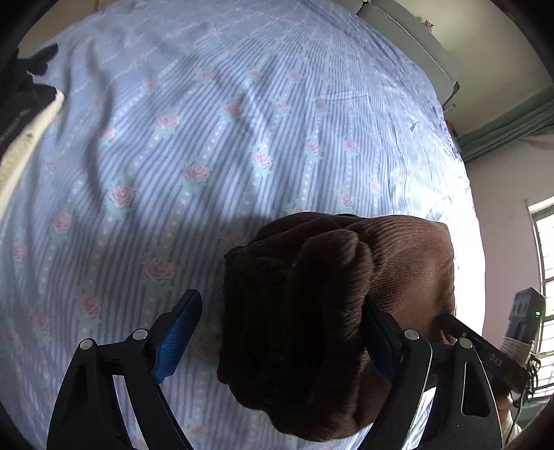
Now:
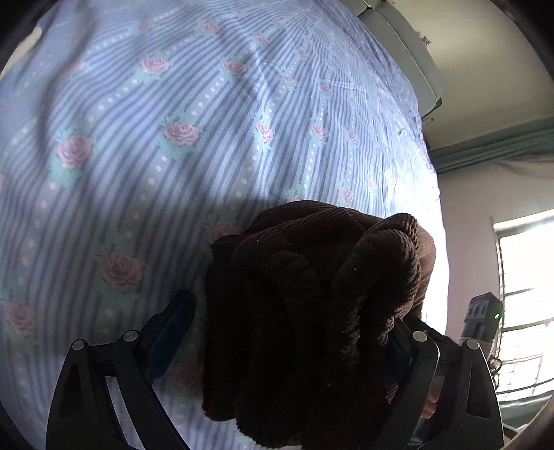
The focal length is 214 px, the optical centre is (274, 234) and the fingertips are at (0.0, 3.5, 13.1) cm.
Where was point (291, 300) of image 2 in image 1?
[263, 292]
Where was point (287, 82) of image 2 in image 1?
[281, 109]
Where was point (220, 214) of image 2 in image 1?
[231, 228]
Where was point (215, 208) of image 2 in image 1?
[227, 224]
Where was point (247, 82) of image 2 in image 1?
[244, 120]
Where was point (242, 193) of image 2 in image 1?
[246, 211]
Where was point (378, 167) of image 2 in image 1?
[382, 169]
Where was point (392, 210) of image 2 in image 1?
[401, 207]
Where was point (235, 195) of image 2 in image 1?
[241, 214]
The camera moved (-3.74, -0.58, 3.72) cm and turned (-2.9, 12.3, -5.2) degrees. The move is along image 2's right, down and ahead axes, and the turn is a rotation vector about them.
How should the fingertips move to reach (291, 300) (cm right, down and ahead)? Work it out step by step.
In image 1: (263, 292)
Lens distortion: small
With the camera's turn undone = (263, 292) rotated by (2.9, -12.3, 5.2) degrees = (211, 279)
Shift in x = 211 − 291 = -80 px
Pixels from centre = 211 − 274 = -63 px
Depth = (focal length × move right − pixels from centre × move ahead) / shift = (214 × (-3.74) − (-63) × 3.72) / (-80) = (-800.36 − (-234.36)) / (-80) = -566 / (-80) = 7.1 cm
Right of the camera = (x − centre x) × depth / focal length = (291 − 274) × 7.1 / 214 = 0.6 cm
Down from the camera = (y − centre y) × depth / focal length = (300 − 234) × 7.1 / 214 = 2.2 cm
Offset = (right, down, depth) − fingertips = (0.6, 2.2, 7.1) − (0.0, 3.5, 13.1) = (0.6, -1.3, -6.0) cm
Between the fingers? no
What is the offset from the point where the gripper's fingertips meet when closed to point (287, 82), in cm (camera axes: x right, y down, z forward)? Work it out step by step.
In image 1: (281, 109)
Lens distortion: large, but it has little effect on this depth
With the camera's turn undone = (281, 109) rotated by (2.9, -12.3, 5.2) degrees = (247, 92)
Shift in x = 247 − 287 = -40 px
Pixels from centre = 247 − 274 = -27 px
Depth = (focal length × move right − pixels from centre × move ahead) / shift = (214 × (-3.74) − (-27) × 3.72) / (-40) = (-800.36 − (-100.44)) / (-40) = -699.92 / (-40) = 17.5 cm
Right of the camera ≈ 1.4 cm
Down from the camera ≈ -15.4 cm
Offset = (right, down, depth) − fingertips = (1.4, -15.4, 17.5) − (0.0, 3.5, 13.1) = (1.4, -18.9, 4.4) cm
Between the fingers? no
